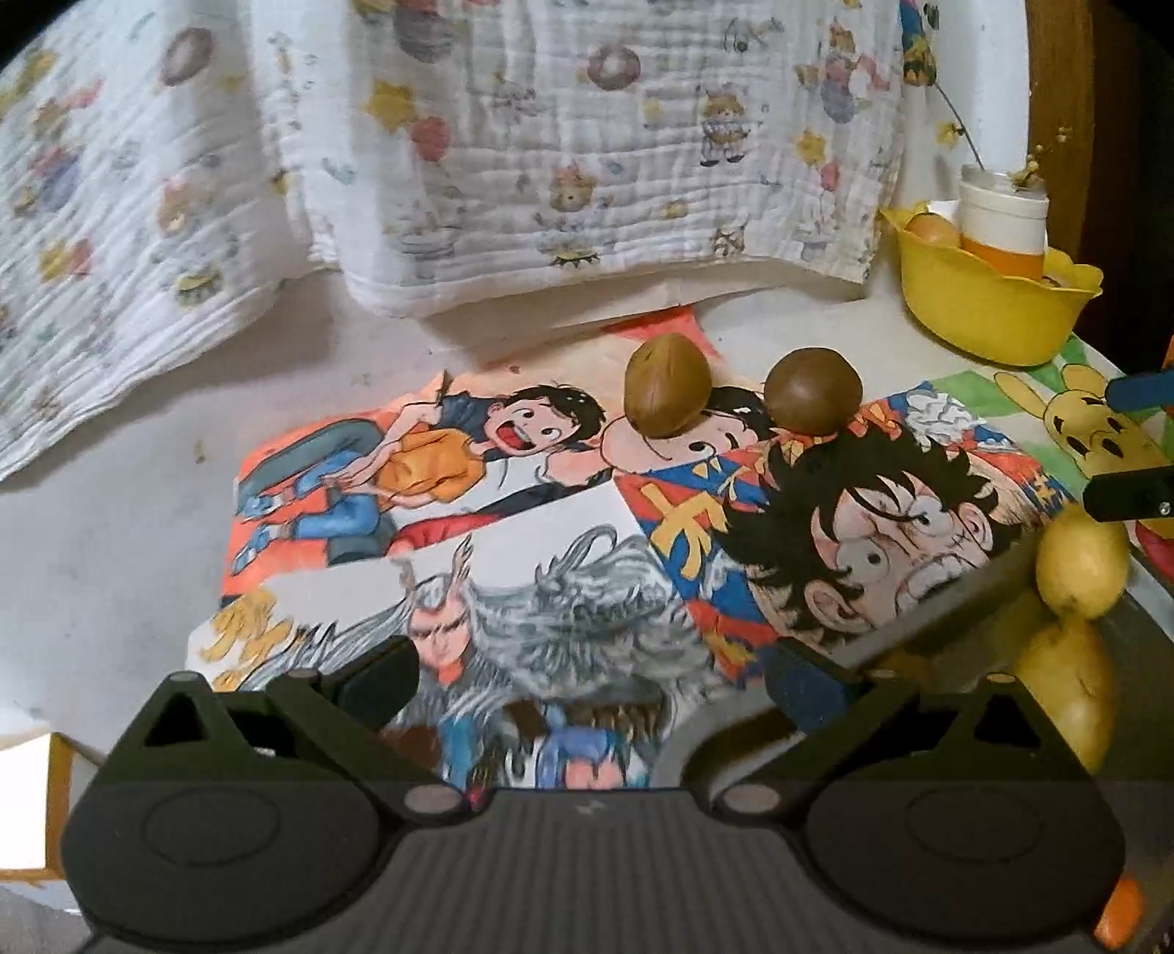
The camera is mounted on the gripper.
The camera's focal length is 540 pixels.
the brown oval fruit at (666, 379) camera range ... 31cm
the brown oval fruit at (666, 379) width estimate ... 5cm
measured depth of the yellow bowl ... 31cm
